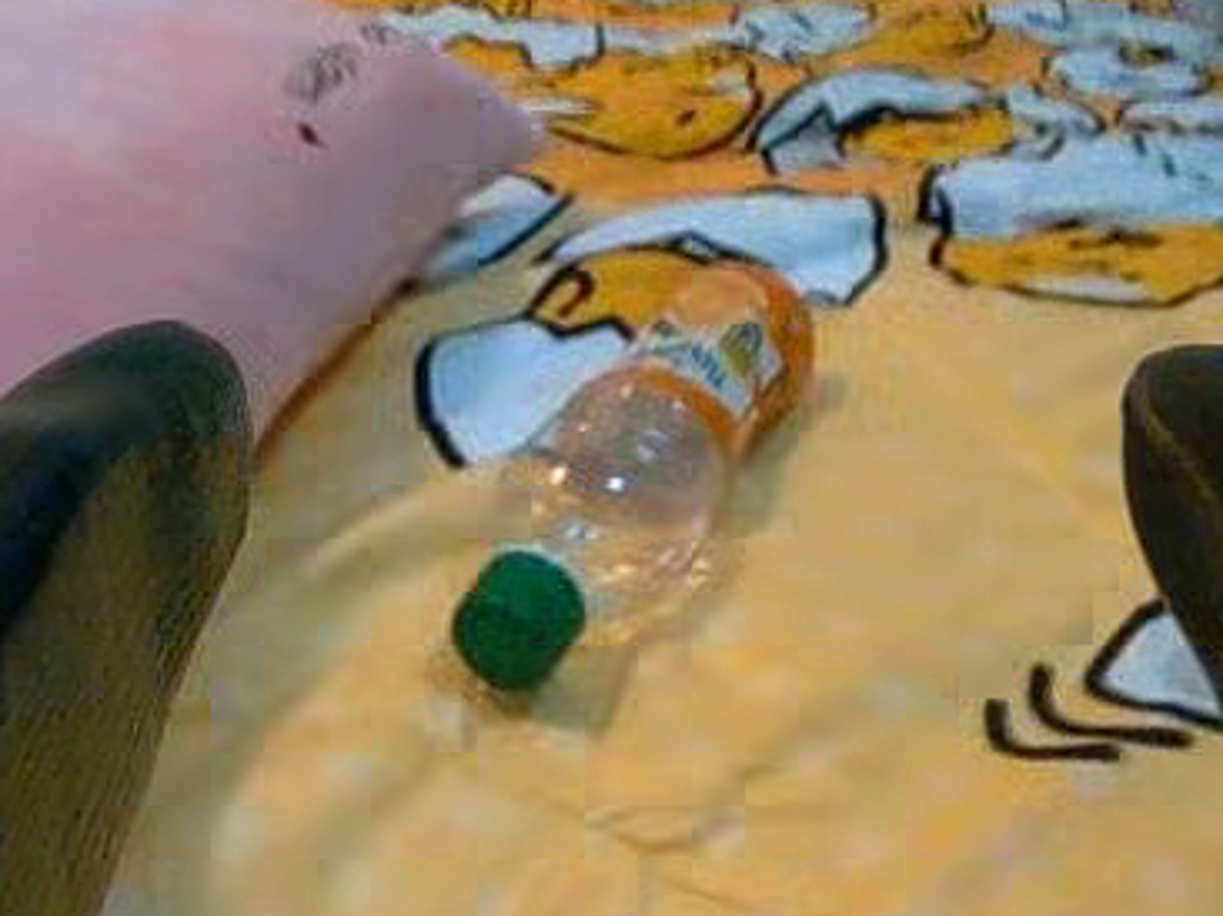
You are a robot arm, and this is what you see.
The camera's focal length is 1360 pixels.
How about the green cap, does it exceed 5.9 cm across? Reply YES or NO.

NO

